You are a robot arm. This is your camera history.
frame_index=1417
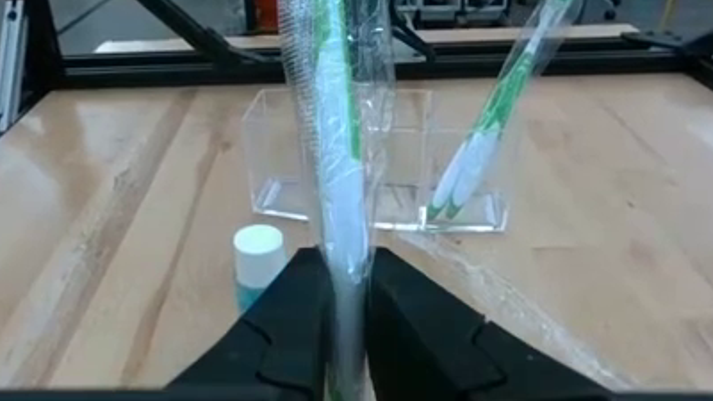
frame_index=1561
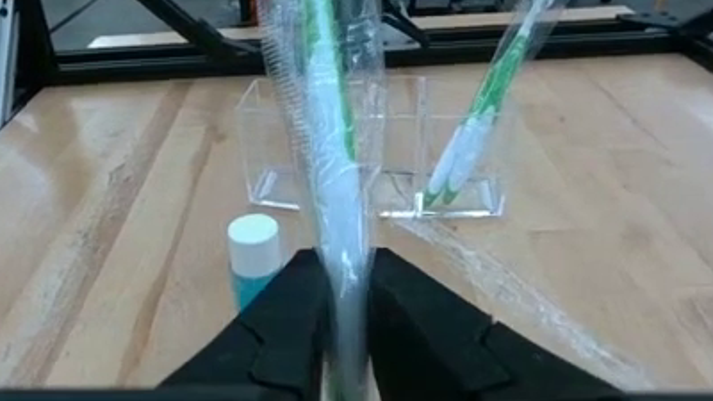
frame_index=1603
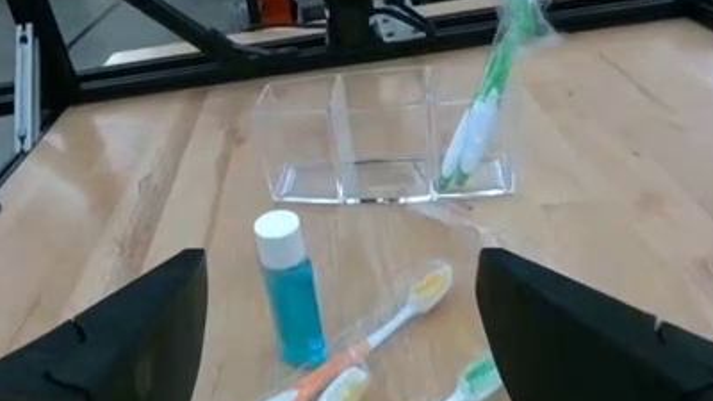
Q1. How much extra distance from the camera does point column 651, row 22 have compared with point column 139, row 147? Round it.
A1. about 11 centimeters

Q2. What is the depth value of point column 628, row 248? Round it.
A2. about 37 centimeters

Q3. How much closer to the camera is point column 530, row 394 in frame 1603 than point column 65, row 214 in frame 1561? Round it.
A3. 32 centimeters

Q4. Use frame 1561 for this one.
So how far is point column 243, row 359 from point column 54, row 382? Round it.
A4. about 27 centimeters

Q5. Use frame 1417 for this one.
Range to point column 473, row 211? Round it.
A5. about 41 centimeters

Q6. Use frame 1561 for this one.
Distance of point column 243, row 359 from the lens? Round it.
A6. about 6 centimeters

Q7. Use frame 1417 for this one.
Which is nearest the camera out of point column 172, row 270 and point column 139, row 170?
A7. point column 172, row 270

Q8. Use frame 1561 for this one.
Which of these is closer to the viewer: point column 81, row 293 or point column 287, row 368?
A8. point column 287, row 368

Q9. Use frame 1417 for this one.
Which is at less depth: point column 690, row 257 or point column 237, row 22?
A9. point column 690, row 257

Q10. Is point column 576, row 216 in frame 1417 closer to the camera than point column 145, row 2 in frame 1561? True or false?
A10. true

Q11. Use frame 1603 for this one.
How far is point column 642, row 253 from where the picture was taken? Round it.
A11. about 36 centimeters

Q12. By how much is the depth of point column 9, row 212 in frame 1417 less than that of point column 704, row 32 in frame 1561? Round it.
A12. 23 centimeters

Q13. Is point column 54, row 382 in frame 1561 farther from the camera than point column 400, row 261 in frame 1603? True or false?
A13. false

